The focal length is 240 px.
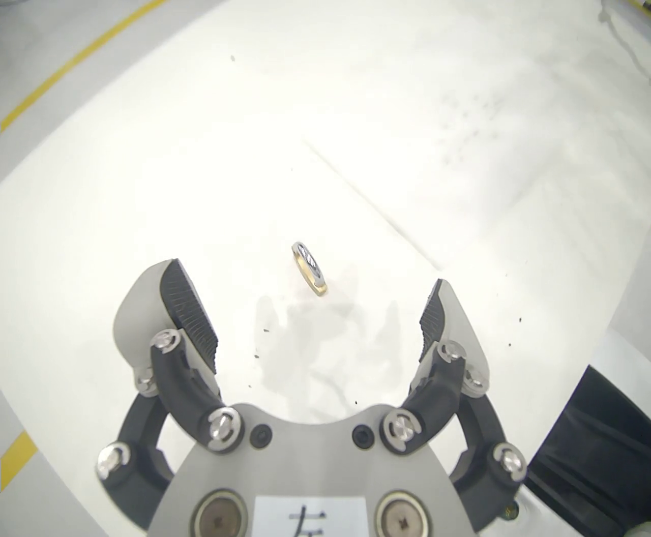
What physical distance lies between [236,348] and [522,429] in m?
0.268

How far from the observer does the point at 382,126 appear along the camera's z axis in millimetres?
256

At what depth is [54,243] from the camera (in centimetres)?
22.7

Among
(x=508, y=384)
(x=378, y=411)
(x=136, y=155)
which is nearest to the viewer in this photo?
(x=378, y=411)

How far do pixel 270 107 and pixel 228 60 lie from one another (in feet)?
0.289

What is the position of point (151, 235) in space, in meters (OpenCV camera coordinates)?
(-0.161, -0.032, 0.231)

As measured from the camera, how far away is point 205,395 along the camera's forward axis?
7.0 cm

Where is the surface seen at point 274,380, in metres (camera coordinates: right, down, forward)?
(-0.037, 0.097, 0.208)

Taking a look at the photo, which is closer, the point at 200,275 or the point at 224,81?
the point at 200,275

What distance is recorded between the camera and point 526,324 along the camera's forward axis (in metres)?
0.221

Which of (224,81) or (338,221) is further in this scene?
(224,81)

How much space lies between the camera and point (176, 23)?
287 millimetres

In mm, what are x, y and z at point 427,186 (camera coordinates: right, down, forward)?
(112, -83, 243)

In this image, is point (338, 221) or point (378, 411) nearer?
point (378, 411)

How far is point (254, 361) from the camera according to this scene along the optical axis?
0.692 ft

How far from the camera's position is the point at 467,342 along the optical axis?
90 mm

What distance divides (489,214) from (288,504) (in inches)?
11.09

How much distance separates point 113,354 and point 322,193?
244 mm

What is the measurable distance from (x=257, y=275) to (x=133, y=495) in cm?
17.9

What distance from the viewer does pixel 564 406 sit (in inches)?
8.21

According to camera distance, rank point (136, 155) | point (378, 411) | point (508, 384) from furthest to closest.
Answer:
point (136, 155)
point (508, 384)
point (378, 411)

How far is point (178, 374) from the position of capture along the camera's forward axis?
69 mm

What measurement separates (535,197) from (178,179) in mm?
372
